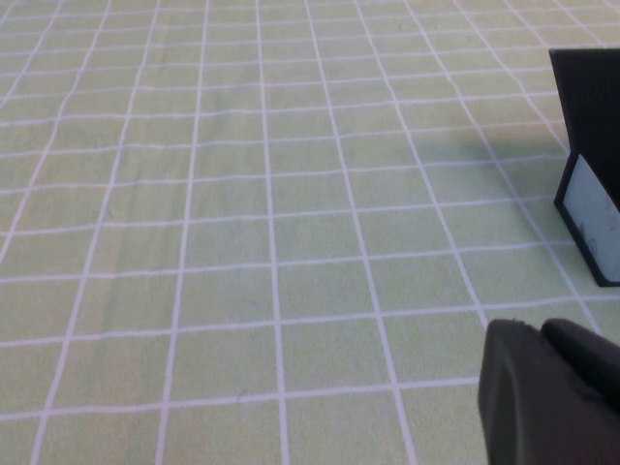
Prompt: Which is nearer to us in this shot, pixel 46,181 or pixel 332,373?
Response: pixel 332,373

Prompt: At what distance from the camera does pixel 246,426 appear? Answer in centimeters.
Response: 25.0

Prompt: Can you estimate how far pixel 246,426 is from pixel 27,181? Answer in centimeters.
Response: 23.2

